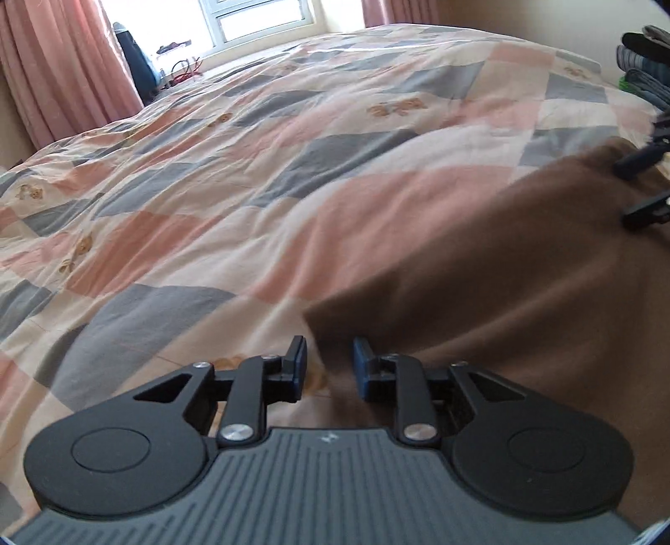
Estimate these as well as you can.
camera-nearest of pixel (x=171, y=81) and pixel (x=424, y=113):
pixel (x=424, y=113)
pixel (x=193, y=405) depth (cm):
6.9
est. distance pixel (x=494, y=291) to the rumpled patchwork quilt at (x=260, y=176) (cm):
26.0
